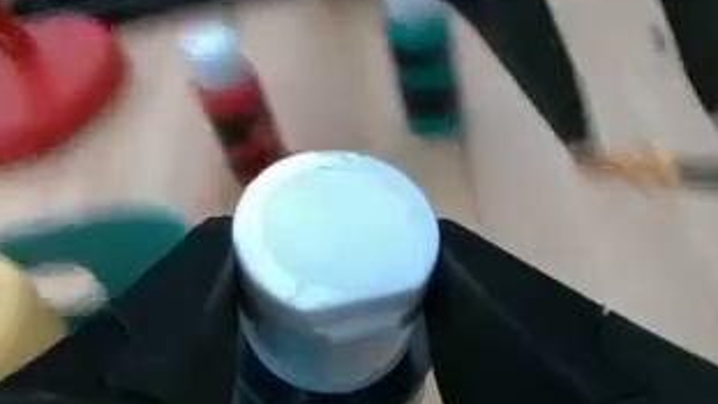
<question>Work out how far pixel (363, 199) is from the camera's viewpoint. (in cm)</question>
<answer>10.2 centimeters</answer>
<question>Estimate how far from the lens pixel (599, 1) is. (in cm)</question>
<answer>48.1 centimeters</answer>
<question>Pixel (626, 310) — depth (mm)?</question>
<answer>337 millimeters</answer>
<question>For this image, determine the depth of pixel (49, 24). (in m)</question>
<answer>0.559 meters</answer>
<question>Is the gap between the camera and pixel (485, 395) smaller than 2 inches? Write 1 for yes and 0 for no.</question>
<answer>0</answer>
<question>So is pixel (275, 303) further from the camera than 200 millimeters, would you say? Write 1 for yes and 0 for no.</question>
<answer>0</answer>
